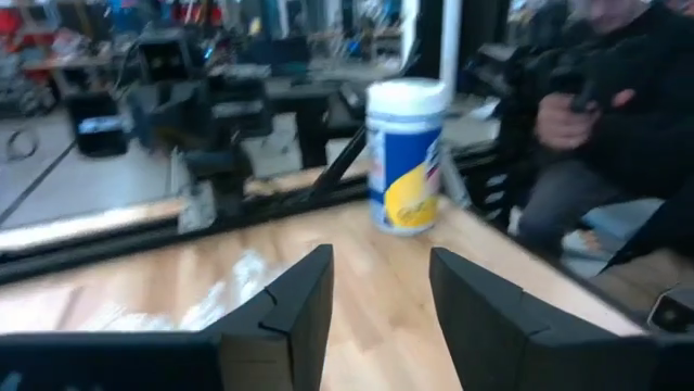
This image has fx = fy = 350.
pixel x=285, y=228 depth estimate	66.2 cm
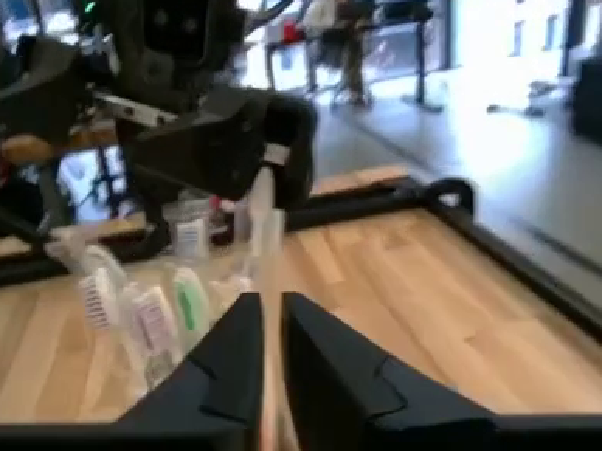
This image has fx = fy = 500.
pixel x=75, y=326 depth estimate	54.7 cm
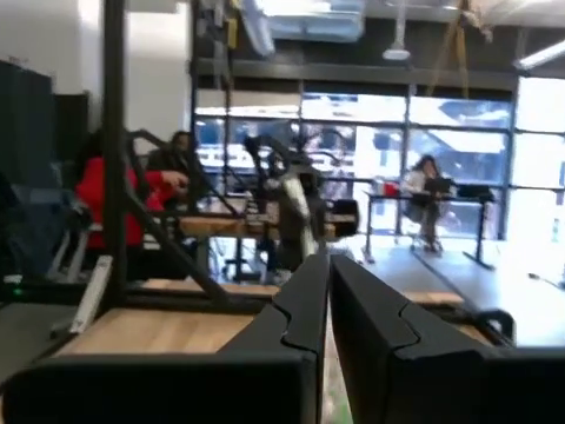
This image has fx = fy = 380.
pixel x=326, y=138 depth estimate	455.9 cm
